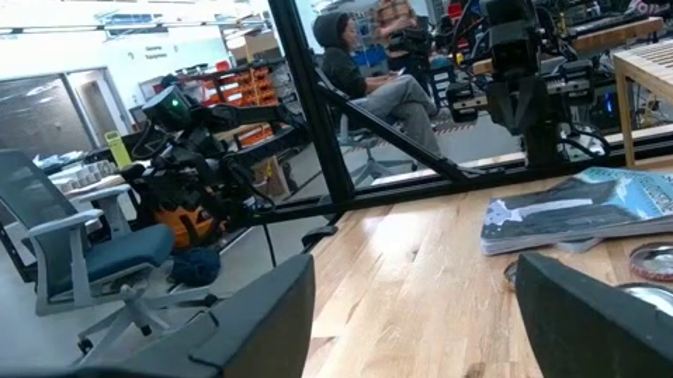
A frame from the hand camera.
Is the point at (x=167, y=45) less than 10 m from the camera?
yes

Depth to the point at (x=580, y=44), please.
I'd estimate 1952 mm.

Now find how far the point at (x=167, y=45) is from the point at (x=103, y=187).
Around 3205 mm.

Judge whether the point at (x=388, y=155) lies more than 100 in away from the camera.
yes

